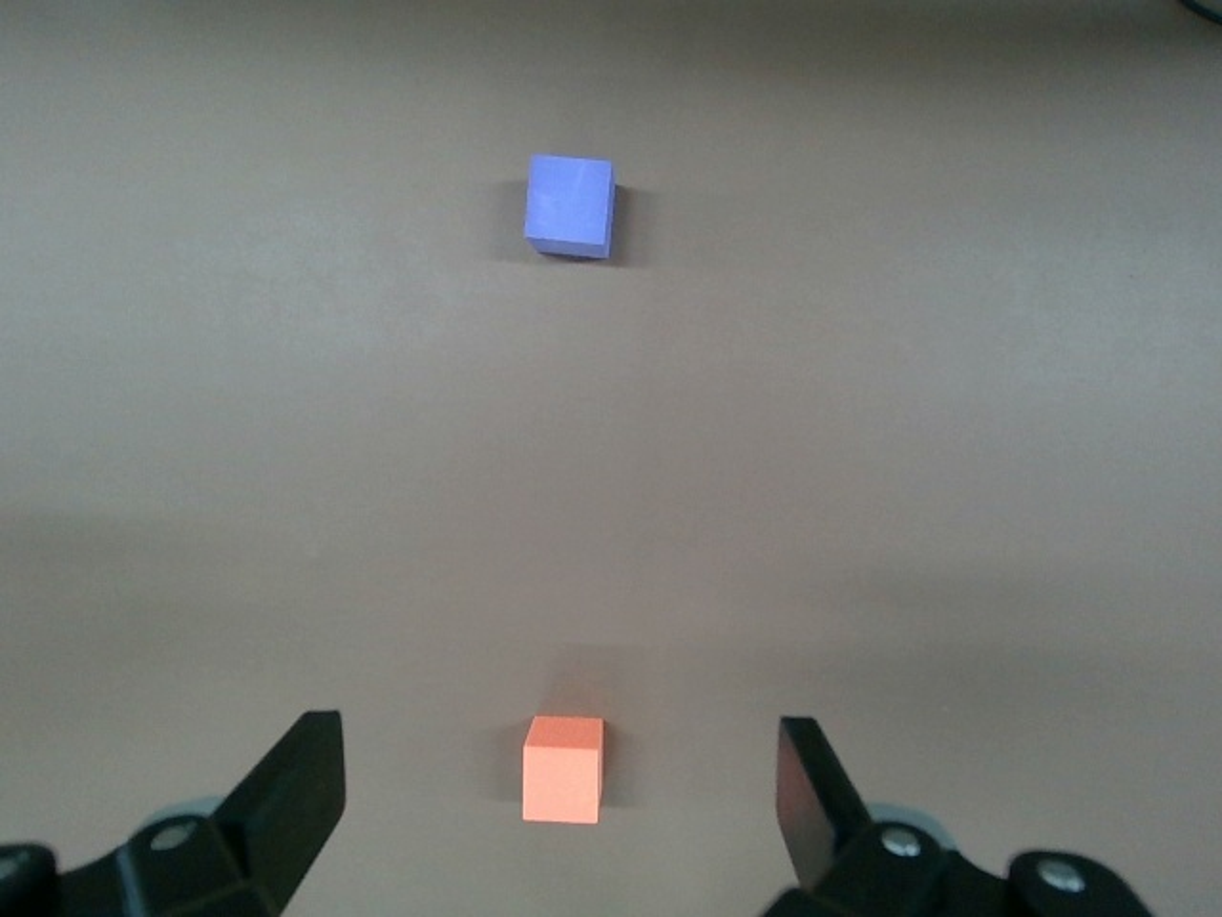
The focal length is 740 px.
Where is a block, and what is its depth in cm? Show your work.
Location: (562, 753)
Endpoints: (563, 717), (563, 822)
Apparent span = 822 - 717 = 105 px
True span ≈ 8.2 cm
Distance = focal length × true span / apparent span = 740 × 8.2 / 105 = 57.8 cm
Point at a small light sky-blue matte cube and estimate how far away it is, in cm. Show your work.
Location: (569, 191)
Endpoints: (528, 203), (612, 209)
Apparent span = √((612 - 528)² + (209 - 203)²) = 84 px
True span ≈ 6.2 cm
Distance = focal length × true span / apparent span = 740 × 6.2 / 84 = 54.6 cm
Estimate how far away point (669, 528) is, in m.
0.623
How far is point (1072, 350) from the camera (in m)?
0.597
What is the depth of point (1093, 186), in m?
0.583
